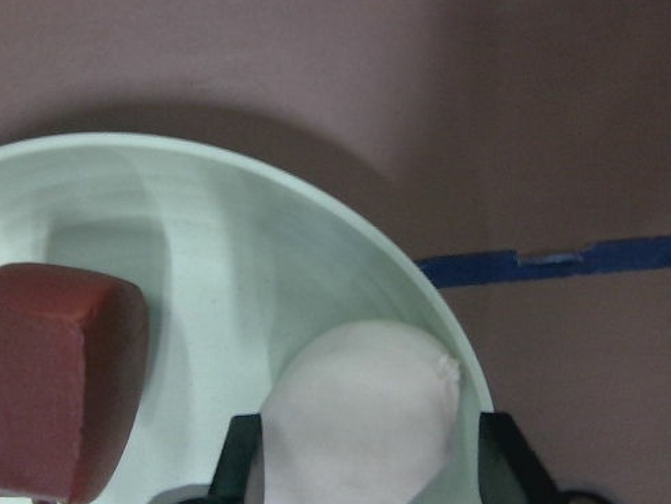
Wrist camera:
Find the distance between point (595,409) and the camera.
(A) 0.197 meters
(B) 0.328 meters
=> (A) 0.197 meters
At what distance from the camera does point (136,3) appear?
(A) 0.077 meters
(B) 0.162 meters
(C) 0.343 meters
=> (B) 0.162 meters
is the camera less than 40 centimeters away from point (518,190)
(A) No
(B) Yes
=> (B) Yes
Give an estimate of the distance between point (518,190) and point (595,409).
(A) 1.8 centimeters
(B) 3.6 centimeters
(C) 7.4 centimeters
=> (C) 7.4 centimeters
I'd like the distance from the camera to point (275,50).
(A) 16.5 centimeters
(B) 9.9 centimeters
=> (A) 16.5 centimeters
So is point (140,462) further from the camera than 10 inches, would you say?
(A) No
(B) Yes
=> (A) No
